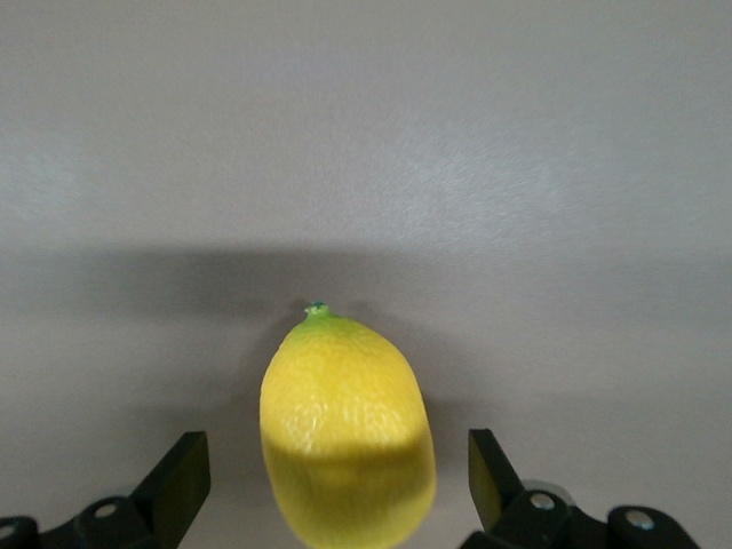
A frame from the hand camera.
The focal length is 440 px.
What's the distance from the claw tips to the lemon near <349, 435>? (in cm) Roughly is fine. Leave out the unit. -> 3
